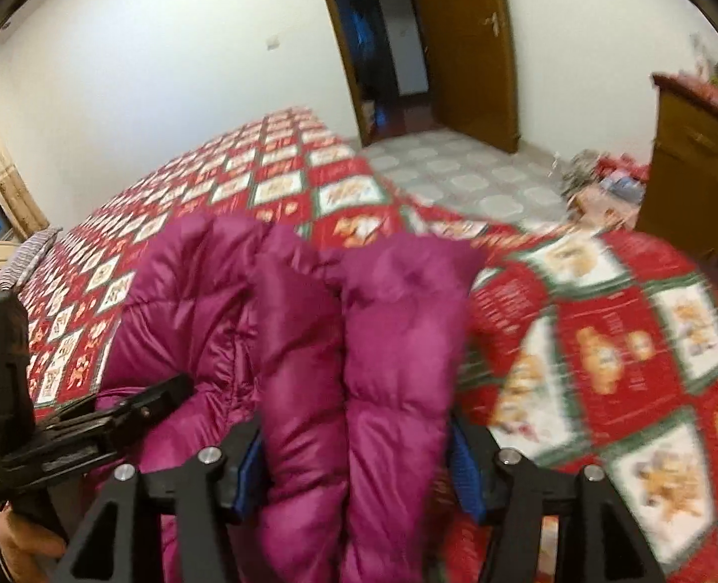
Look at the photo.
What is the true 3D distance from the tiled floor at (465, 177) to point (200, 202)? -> approx. 161.8 cm
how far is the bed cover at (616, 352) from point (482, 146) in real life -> approx. 241.6 cm
